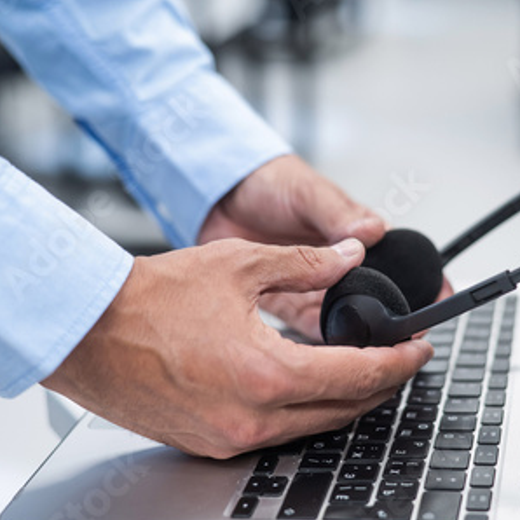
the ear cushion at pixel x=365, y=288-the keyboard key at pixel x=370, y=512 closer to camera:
keyboard key
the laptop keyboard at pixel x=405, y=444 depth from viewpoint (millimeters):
681
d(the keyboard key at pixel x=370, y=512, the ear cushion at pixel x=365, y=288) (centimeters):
13.2
